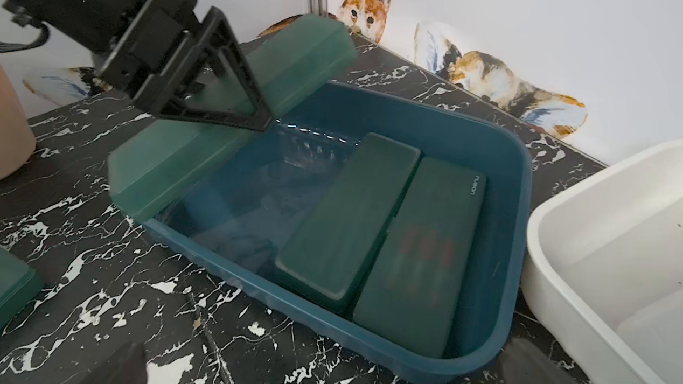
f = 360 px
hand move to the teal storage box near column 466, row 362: Right: 8.0 centimeters, down: 10.5 centimeters, forward: 7.3 centimeters.
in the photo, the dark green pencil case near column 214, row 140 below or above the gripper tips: Above.
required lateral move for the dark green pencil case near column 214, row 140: Left.
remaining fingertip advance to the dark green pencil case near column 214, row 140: 15.2 centimeters.
